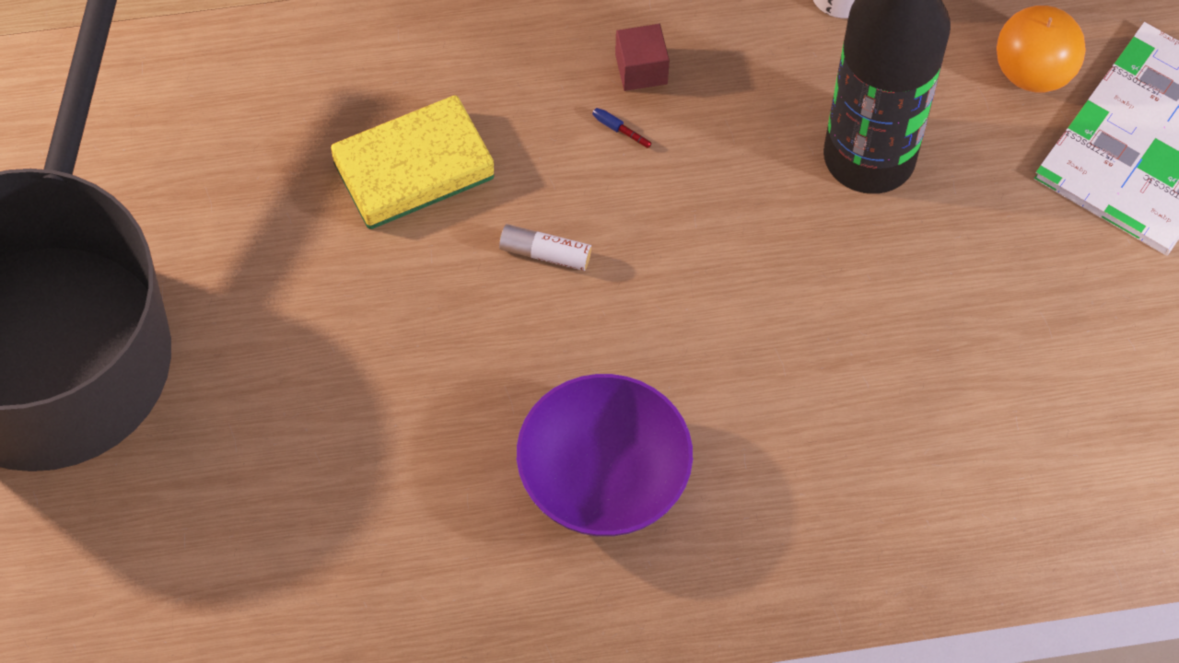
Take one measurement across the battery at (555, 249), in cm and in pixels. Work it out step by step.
True size ≈ 7.2 cm
Edges: (500, 236), (589, 258)
Size in pixels = √((589 - 500)² + (258 - 236)²) = 92 px
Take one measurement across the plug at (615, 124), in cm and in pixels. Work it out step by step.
True size ≈ 5.6 cm
Edges: (593, 110), (650, 146)
Size in pixels = √((650 - 593)² + (146 - 110)²) = 67 px
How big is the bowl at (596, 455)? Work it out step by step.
True size ≈ 13.0 cm
Edges: (517, 455), (692, 455)
Size in pixels = 692 - 517 = 175 px
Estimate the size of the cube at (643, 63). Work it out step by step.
True size ≈ 4.9 cm
Edges: (637, 26), (647, 86)
Size in pixels = √((647 - 637)² + (86 - 26)²) = 61 px
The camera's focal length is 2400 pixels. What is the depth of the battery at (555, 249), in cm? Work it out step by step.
Depth = focal length × true size / size in pixels = 2400 × 7.2 / 92 = 187.8 cm
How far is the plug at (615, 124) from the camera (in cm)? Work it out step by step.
Depth = focal length × true size / size in pixels = 2400 × 5.6 / 67 = 200.6 cm
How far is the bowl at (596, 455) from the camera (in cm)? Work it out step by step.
Depth = focal length × true size / size in pixels = 2400 × 13.0 / 175 = 178.3 cm
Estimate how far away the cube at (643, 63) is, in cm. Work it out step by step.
Depth = focal length × true size / size in pixels = 2400 × 4.9 / 61 = 192.8 cm
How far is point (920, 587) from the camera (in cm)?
177.1
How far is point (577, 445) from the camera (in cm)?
181.6
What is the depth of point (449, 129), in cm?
191.7
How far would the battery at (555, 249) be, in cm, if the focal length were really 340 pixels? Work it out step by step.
Depth = focal length × true size / size in pixels = 340 × 7.2 / 92 = 26.6 cm
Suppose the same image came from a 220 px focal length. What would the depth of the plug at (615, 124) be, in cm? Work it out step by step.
Depth = focal length × true size / size in pixels = 220 × 5.6 / 67 = 18.4 cm
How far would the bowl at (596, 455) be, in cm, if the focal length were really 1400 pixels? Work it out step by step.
Depth = focal length × true size / size in pixels = 1400 × 13.0 / 175 = 104.0 cm
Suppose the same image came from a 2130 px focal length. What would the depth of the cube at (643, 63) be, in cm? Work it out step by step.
Depth = focal length × true size / size in pixels = 2130 × 4.9 / 61 = 171.1 cm
